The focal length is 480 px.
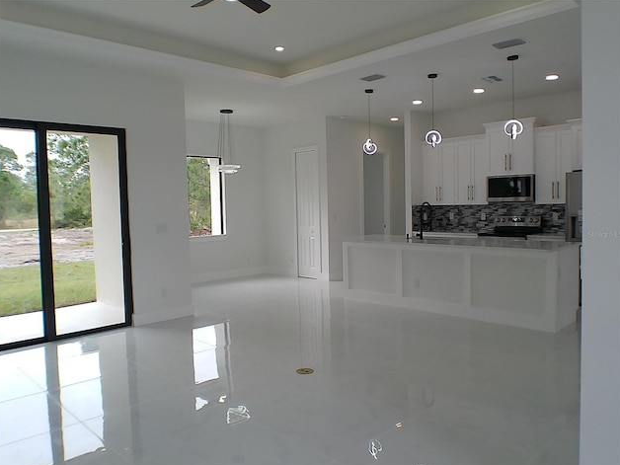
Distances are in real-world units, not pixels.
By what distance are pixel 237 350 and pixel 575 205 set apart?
16.5 ft

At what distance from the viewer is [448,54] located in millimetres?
5197

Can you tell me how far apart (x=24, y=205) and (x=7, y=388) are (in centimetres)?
200

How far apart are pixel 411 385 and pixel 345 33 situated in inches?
145

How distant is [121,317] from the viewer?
19.0 ft

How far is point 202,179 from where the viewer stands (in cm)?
918

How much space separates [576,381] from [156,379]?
3354 mm

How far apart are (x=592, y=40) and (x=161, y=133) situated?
506cm

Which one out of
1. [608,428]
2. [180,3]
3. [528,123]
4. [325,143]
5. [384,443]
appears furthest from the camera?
[325,143]

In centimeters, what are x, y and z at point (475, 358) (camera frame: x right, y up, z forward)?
(148, -113, 431)

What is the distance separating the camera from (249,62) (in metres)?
6.05

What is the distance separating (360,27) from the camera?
5066 millimetres

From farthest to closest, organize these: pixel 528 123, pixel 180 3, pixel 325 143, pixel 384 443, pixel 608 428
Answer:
1. pixel 325 143
2. pixel 528 123
3. pixel 180 3
4. pixel 384 443
5. pixel 608 428

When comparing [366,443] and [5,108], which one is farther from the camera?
[5,108]

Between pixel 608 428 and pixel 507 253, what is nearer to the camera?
pixel 608 428

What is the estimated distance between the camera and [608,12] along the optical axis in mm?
1954

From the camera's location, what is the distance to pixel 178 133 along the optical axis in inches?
243

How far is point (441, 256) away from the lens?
6.04m

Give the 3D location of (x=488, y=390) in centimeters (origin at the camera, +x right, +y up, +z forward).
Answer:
(133, -118, 359)

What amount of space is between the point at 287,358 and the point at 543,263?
2942mm

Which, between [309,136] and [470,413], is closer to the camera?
[470,413]

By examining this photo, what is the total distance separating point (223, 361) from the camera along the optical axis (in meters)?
4.40

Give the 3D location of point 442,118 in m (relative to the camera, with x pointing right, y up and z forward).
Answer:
(2.40, 2.05, 8.69)
